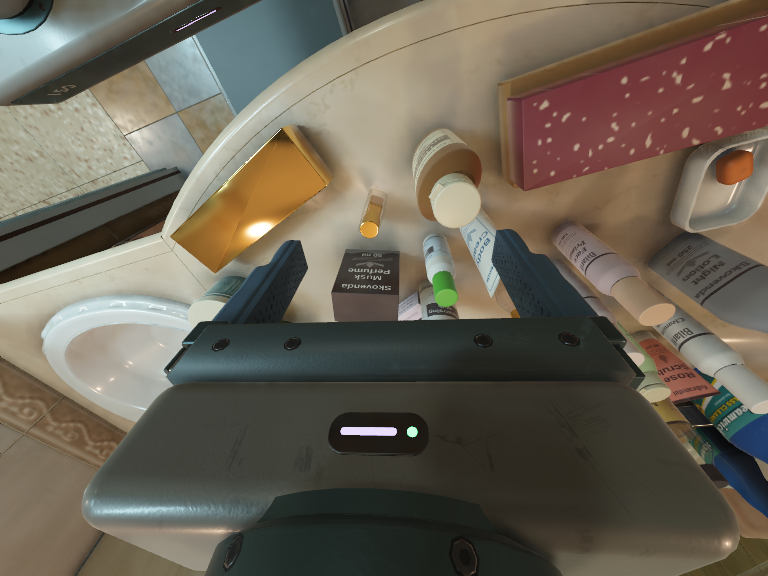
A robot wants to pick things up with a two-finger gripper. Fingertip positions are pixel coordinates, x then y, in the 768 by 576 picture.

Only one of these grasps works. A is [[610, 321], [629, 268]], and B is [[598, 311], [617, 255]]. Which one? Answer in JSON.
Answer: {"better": "A", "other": "slips"}

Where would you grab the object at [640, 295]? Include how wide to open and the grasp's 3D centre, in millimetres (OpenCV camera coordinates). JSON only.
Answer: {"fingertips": [[607, 308], [659, 276]], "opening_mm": 51, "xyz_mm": [252, 5, 278]}

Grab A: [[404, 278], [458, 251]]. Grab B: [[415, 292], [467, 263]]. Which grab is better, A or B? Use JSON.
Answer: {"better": "B", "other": "slips"}

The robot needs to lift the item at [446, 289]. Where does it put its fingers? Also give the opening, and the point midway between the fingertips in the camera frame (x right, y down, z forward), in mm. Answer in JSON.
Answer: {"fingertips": [[423, 284], [462, 275]], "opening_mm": 47, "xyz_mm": [71, -10, 331]}

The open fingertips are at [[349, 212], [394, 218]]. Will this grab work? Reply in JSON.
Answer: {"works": true}

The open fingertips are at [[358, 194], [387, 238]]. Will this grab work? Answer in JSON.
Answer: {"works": true}

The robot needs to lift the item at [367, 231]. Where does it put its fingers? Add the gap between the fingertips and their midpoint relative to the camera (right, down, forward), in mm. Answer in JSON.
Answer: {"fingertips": [[355, 216], [388, 220]], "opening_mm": 42, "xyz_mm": [-15, -86, 340]}

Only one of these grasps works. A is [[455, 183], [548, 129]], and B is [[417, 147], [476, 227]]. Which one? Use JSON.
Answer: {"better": "B", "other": "finger_hits_object"}

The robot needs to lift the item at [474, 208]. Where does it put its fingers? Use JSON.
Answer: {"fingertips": [[412, 214], [488, 159]]}

